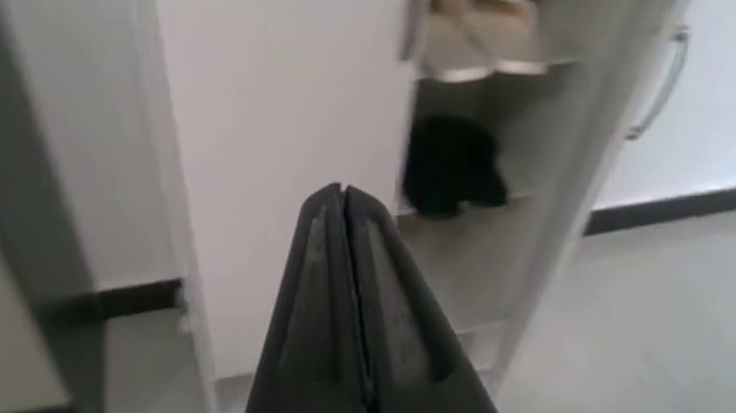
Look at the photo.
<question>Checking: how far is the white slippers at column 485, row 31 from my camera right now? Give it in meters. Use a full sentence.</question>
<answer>From the lens, the white slippers at column 485, row 31 is about 0.678 m away.</answer>
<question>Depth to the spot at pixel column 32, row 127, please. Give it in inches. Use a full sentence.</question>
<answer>The depth of the spot at pixel column 32, row 127 is 26.7 in.</answer>
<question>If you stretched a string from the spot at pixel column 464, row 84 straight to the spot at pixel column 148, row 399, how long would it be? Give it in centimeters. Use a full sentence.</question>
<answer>In the real scene, the spot at pixel column 464, row 84 and the spot at pixel column 148, row 399 are separated by 68.0 cm, point to point.</answer>
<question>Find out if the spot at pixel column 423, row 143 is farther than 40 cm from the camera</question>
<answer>Yes</answer>
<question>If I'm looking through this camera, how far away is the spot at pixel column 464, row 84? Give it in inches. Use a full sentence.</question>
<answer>From where the picture was taken, the spot at pixel column 464, row 84 is about 35.4 in away.</answer>
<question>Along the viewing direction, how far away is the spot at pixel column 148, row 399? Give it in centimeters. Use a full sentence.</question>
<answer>Relative to the camera, the spot at pixel column 148, row 399 sits at a depth of 87.8 cm.</answer>
